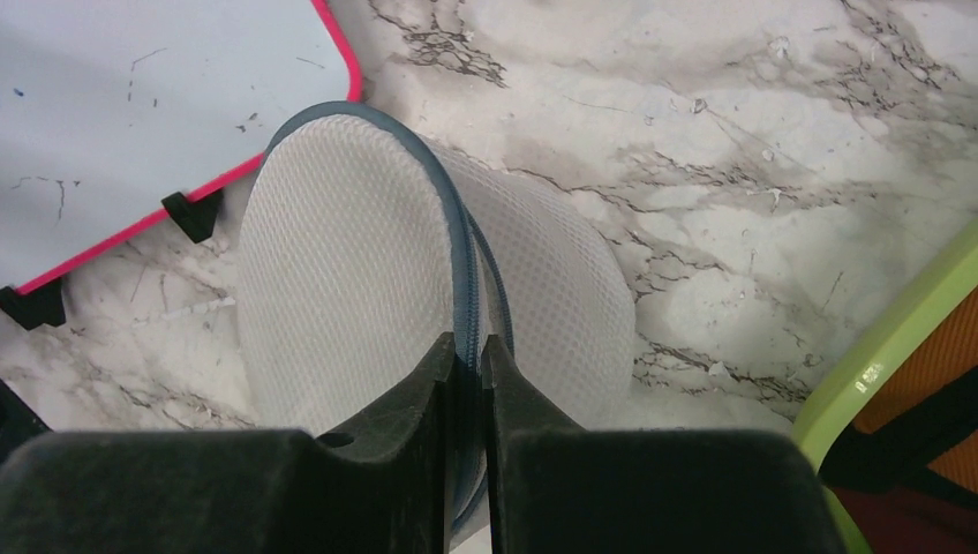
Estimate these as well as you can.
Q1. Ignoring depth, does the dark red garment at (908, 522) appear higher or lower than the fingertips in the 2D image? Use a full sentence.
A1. The dark red garment at (908, 522) is lower in the 2D image.

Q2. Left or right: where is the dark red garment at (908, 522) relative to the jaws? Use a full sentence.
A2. To center on the dark red garment at (908, 522), the arm must translate right.

